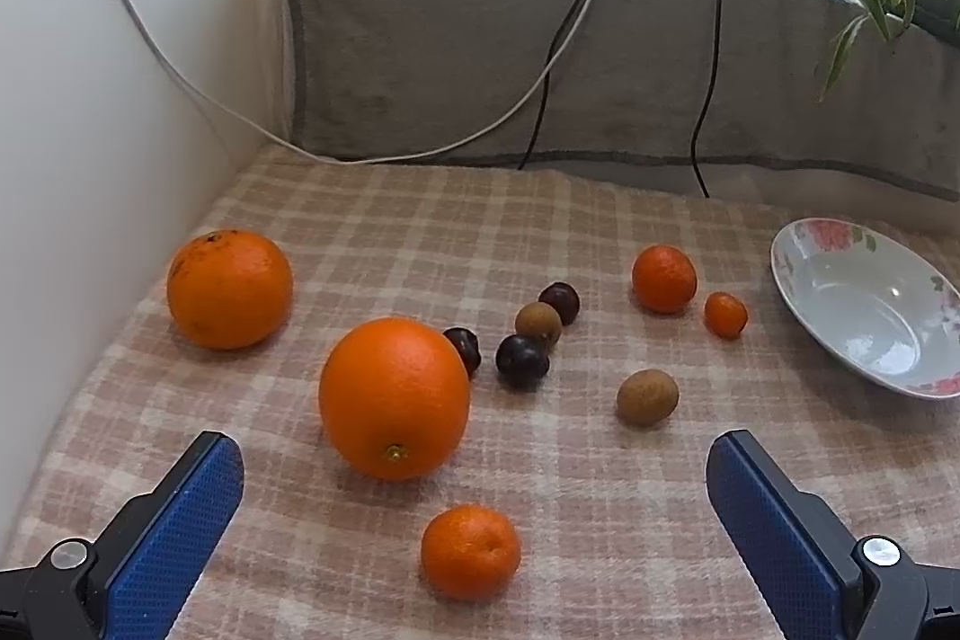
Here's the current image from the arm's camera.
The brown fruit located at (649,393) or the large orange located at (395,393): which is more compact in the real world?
The brown fruit.
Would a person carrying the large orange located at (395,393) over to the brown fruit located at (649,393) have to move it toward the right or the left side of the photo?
Right.
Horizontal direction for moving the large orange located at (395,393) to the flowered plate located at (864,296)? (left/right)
Right.
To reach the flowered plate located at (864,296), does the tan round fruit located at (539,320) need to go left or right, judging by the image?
Right.
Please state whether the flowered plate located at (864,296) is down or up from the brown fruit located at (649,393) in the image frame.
Up.
